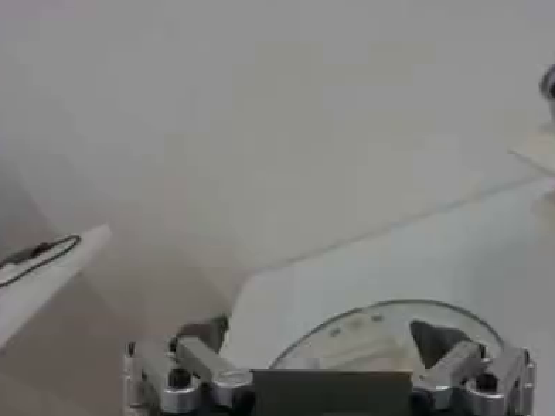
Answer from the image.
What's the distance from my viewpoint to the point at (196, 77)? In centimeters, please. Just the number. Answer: 72
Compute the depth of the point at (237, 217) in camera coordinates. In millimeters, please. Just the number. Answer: 811
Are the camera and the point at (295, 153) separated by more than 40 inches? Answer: Nope
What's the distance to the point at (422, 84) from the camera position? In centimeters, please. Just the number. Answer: 68
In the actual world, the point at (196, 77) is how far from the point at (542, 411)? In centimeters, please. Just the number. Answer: 61
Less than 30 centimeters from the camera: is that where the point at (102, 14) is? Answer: Nope
